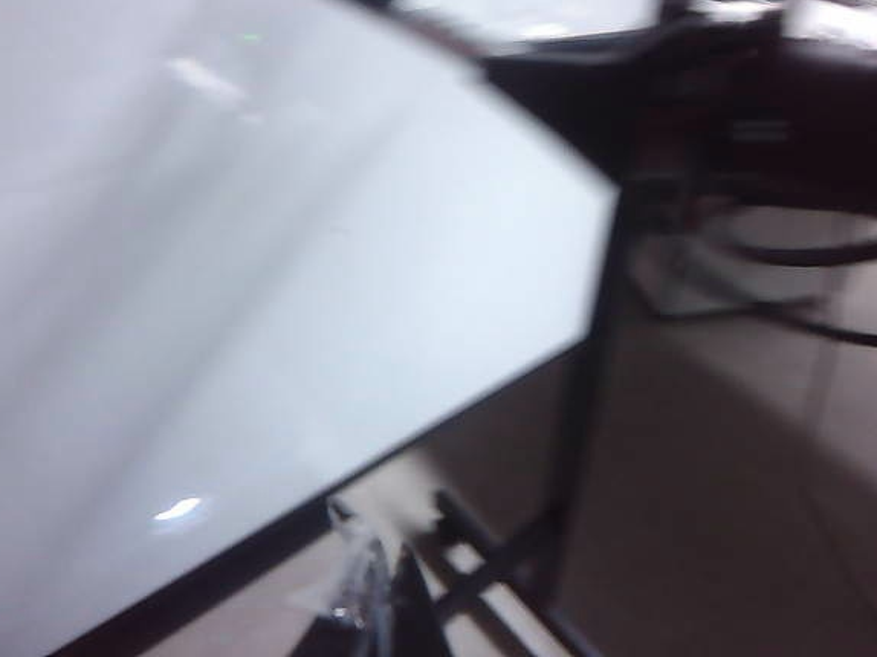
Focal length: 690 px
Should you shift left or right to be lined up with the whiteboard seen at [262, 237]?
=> left
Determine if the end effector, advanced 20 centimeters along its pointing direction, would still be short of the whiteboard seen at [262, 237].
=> Yes.
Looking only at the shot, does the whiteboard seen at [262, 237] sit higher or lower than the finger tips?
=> Higher.
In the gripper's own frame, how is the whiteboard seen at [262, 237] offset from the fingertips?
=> Left by 10.6 centimeters, down by 9.0 centimeters, forward by 30.7 centimeters.
